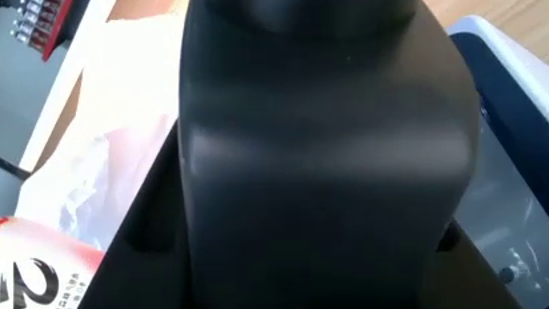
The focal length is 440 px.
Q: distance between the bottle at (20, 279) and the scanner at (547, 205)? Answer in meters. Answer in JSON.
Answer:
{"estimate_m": 0.302}
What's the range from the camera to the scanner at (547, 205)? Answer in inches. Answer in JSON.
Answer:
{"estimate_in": 4.2}
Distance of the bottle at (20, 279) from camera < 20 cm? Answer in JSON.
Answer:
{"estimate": false}
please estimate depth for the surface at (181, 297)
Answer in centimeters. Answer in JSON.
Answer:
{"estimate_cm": 7.3}
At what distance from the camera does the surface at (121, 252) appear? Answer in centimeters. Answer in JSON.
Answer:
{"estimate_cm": 7.8}
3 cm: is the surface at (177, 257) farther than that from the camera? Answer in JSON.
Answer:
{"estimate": true}
